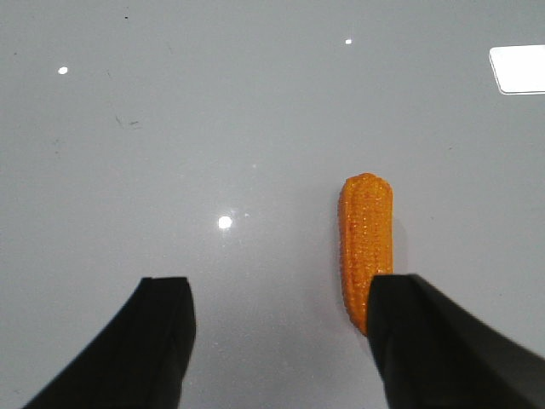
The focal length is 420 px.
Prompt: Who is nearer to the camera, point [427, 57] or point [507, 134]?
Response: point [507, 134]

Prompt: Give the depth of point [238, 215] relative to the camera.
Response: approximately 40.5 cm

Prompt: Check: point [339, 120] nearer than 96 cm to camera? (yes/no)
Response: yes

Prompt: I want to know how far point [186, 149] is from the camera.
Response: approximately 46.1 cm

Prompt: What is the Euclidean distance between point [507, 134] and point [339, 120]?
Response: approximately 16.7 cm

